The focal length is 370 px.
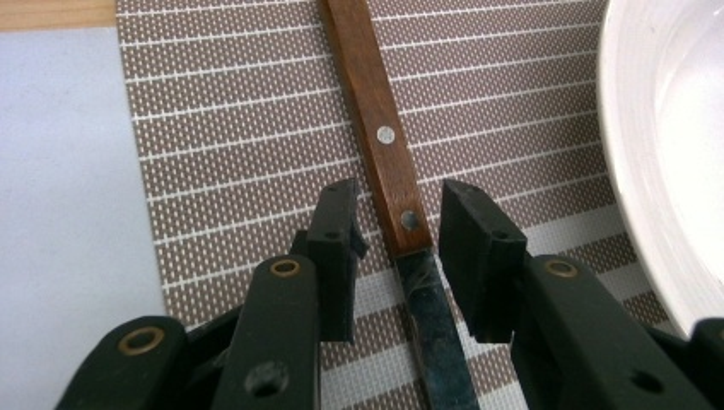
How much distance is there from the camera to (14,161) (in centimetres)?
10.3

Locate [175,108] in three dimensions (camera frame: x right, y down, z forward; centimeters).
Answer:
(-5.9, -3.0, 11.6)

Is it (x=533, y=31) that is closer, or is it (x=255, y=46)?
(x=255, y=46)

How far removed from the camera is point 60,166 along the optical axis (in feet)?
0.345

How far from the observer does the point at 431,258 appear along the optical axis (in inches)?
4.53

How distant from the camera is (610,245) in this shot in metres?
0.136

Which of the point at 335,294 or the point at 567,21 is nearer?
the point at 335,294

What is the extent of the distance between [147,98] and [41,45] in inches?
1.37

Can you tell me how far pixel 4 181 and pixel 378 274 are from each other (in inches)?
4.26

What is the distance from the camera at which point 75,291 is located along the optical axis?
0.099 metres

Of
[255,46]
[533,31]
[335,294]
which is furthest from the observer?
[533,31]

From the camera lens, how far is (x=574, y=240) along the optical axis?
0.437 feet

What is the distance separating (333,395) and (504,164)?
0.315ft

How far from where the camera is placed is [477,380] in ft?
0.377

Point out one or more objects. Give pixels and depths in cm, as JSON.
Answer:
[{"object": "knife", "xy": [393, 180], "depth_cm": 11.6}]

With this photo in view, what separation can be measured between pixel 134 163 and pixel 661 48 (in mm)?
181

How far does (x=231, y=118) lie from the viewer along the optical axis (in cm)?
11.9

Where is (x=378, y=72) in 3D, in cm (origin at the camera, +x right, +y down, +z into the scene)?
(0.5, -4.4, 12.4)
